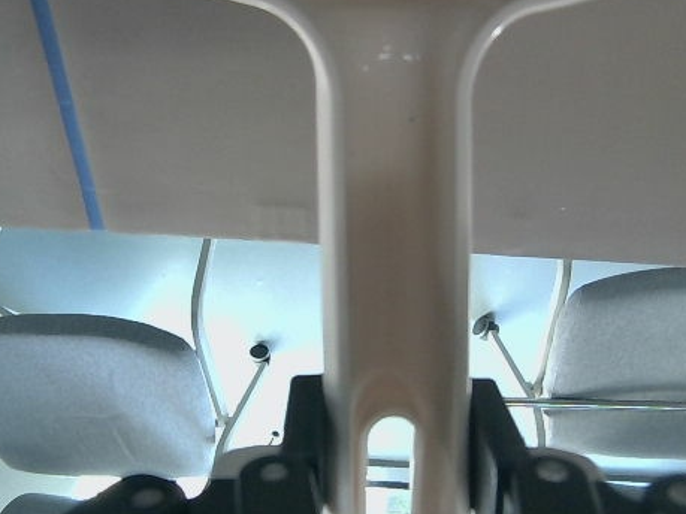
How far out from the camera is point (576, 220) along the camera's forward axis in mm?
475

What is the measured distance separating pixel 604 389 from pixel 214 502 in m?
1.048

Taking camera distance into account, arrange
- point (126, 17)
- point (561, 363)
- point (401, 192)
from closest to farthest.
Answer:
1. point (401, 192)
2. point (126, 17)
3. point (561, 363)

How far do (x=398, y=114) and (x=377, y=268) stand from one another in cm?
3.1

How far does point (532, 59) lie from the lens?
16.18 inches

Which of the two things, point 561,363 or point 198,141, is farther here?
point 561,363

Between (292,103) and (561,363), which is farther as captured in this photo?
(561,363)

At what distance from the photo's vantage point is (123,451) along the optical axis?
1282 mm

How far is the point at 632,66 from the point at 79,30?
13.04 inches

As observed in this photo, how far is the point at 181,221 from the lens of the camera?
1.635ft

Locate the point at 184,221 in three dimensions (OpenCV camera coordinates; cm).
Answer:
(-11.4, -2.5, 49.8)

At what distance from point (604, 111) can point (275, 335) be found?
1.214 meters

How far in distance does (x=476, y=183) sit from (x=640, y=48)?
0.125m

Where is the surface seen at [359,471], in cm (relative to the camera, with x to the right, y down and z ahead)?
(0.3, 4.5, 14.3)

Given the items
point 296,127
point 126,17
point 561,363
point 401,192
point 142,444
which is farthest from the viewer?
point 142,444

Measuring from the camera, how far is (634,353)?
1010 mm

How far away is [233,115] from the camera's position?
446mm

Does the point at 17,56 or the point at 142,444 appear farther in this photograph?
the point at 142,444

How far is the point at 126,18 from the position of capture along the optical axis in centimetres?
41.2

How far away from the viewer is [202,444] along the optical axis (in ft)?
4.124

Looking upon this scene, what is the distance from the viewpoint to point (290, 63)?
424 millimetres

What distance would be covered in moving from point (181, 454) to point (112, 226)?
0.877m

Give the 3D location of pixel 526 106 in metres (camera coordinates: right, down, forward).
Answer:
(0.113, -0.093, 0.428)
